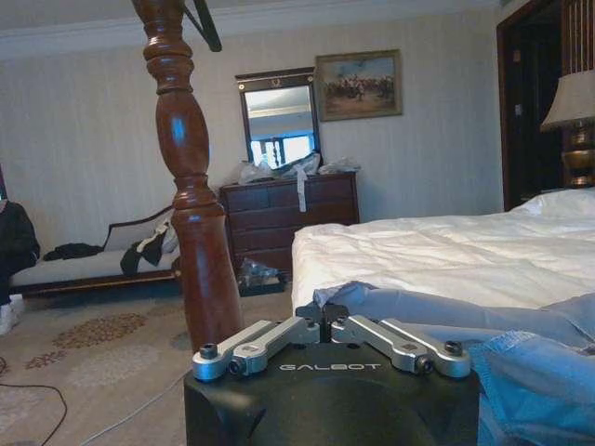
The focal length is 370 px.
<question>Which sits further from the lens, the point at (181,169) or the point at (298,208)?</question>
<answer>The point at (298,208).</answer>
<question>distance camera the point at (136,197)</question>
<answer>~11.8 feet.</answer>
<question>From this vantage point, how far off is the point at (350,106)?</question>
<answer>~11.6 feet.</answer>
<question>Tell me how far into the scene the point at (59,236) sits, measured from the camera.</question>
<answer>~11.8 feet.</answer>
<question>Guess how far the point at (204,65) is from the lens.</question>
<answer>~11.3 feet.</answer>
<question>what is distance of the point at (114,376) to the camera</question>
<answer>~5.9 feet.</answer>
